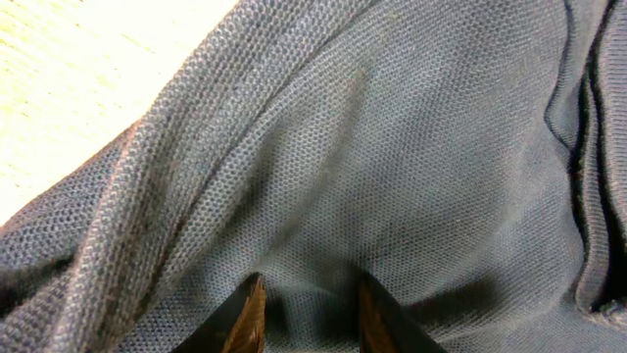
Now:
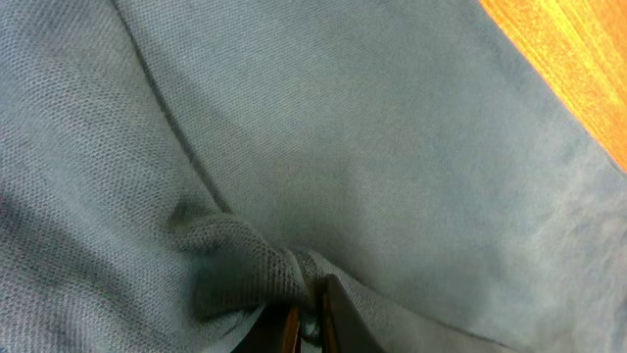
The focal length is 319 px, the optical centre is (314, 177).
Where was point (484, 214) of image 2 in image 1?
out of view
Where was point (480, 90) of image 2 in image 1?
out of view
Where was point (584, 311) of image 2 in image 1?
out of view
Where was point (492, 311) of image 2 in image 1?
out of view
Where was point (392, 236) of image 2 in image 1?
out of view
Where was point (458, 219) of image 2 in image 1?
out of view
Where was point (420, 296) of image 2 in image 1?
out of view
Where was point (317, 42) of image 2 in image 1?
out of view
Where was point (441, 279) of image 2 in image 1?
out of view
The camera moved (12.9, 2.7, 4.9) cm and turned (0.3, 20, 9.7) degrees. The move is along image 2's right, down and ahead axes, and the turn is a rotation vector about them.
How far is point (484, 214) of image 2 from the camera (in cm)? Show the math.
Match in image 1: out of view, so can't triangulate
Depth ≈ 20.9 cm
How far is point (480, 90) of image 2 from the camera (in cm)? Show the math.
Match in image 1: out of view, so can't triangulate
Depth ≈ 19.5 cm
